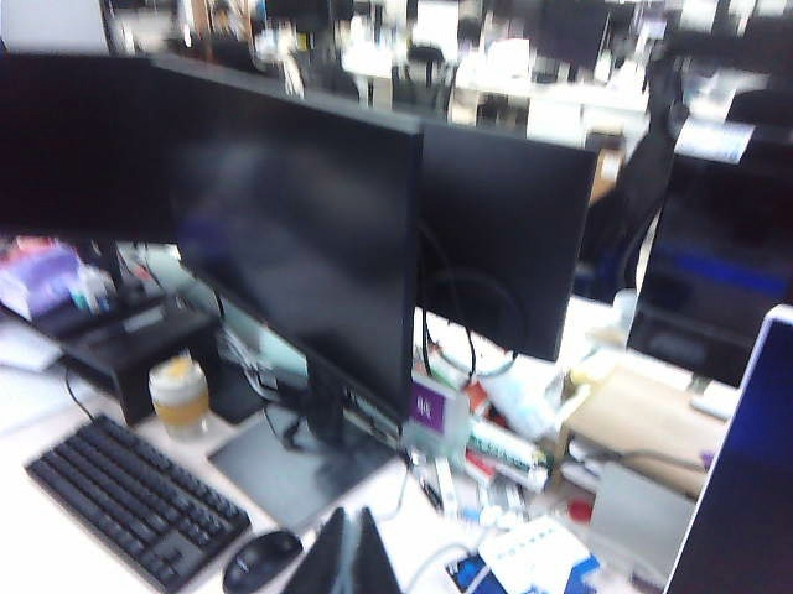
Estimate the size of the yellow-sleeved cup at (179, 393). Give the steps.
True span ≈ 13.6 cm
Endpoints: (172, 359), (189, 438)
Span in pixels = √((189 − 172)² + (438 − 359)²) = 81 px
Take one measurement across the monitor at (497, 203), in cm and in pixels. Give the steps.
True span ≈ 30.3 cm
Endpoints: (473, 329), (511, 136)
Span in pixels = √((511 − 473)² + (329 − 136)²) = 197 px
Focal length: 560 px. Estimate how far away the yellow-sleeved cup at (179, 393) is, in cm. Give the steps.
Distance from the camera = focal length × true span ÷ span in pixels = 560 × 13.6 ÷ 81 = 94.0 cm
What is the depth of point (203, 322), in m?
1.058
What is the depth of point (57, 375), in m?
1.087
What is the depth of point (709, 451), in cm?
76.6
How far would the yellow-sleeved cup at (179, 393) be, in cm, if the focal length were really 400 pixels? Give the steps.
Distance from the camera = focal length × true span ÷ span in pixels = 400 × 13.6 ÷ 81 = 67.2 cm
